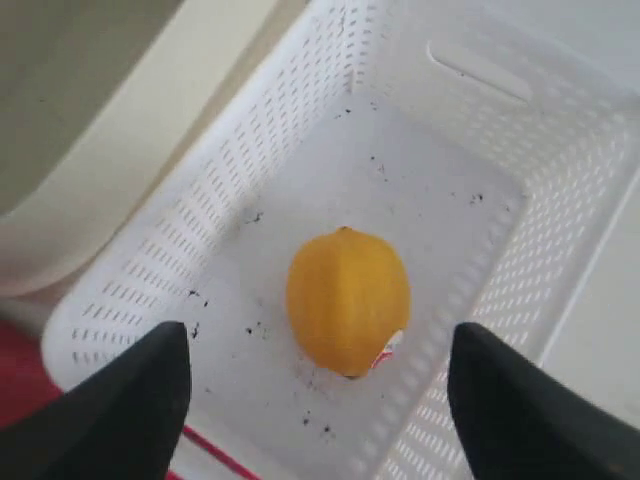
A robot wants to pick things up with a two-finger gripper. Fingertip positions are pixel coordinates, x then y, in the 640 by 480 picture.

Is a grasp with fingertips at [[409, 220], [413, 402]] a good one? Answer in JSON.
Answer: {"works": false, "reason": "slips"}

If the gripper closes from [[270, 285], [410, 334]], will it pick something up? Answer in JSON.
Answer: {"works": true}

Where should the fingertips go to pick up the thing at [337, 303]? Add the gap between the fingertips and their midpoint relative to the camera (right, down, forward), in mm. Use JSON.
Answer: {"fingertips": [[270, 250], [410, 350]], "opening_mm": 81, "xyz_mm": [10, 38, 236]}

